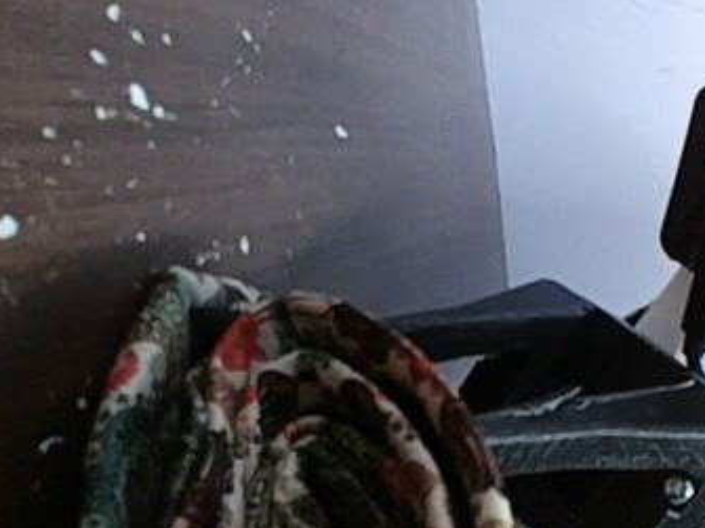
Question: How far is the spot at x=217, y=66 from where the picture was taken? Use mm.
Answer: 145 millimetres from the camera.

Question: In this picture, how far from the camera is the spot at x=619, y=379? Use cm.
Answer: Its depth is about 17.6 centimetres.

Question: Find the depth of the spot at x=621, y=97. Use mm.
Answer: It's 561 millimetres away.

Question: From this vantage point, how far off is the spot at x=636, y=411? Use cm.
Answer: It's 13.6 centimetres away.

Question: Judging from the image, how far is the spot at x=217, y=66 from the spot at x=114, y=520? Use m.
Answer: 0.098 metres

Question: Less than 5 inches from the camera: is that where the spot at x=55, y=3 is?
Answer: Yes.

